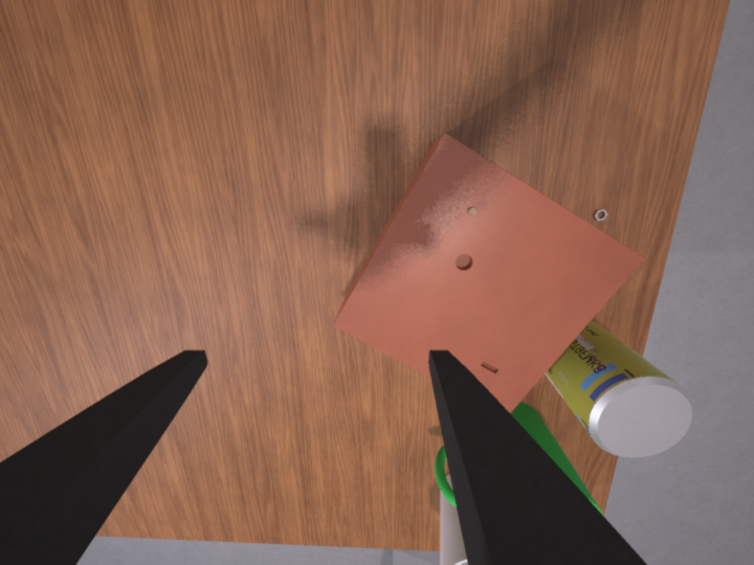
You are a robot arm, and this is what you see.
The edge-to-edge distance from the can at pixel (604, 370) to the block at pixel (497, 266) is 24 mm.
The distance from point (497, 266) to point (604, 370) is 119 mm.
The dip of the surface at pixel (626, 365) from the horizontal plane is 90°.
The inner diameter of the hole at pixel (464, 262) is 13 mm.
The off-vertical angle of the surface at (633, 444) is 90°.
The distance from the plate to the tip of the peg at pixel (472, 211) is 7 mm.
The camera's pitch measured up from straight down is 18°.
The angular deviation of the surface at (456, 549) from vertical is 7°.
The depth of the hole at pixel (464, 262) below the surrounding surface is 10 mm.
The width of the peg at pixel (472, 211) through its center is 5 mm.
